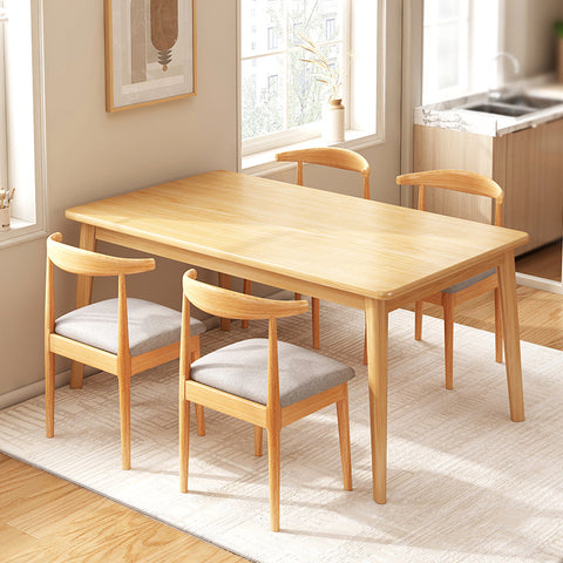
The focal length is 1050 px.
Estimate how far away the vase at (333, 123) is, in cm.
527.0
